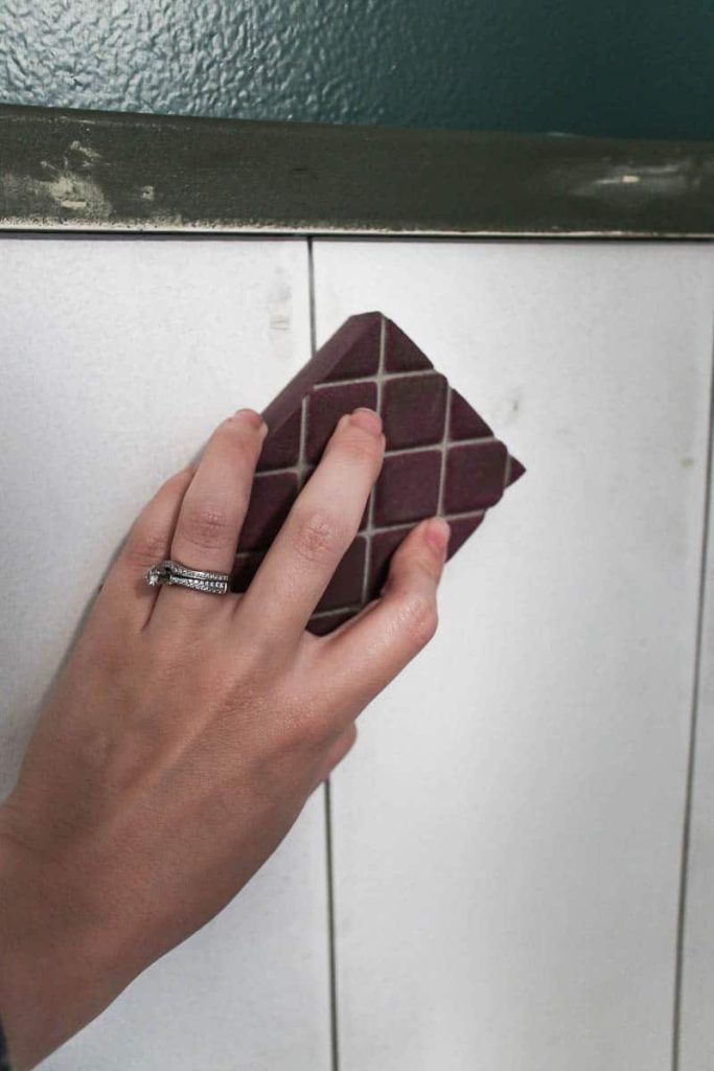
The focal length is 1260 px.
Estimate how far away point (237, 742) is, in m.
0.316
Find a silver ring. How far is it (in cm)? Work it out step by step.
Location: (187, 577)
Edges: (146, 571), (229, 585)
Apparent size = √((229 − 146)² + (585 − 571)²) = 84 px
True size ≈ 2.1 cm
Distance from the camera = focal length × true size / apparent size = 1260 × 2.1 / 84 = 31.5 cm
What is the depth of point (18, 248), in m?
0.326
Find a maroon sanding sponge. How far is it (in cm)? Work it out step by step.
Location: (411, 463)
Edges: (312, 631), (431, 364)
Apparent size = √((431 − 312)² + (631 − 364)²) = 292 px
True size ≈ 8.3 cm
Distance from the camera = focal length × true size / apparent size = 1260 × 8.3 / 292 = 35.8 cm
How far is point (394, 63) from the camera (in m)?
0.367
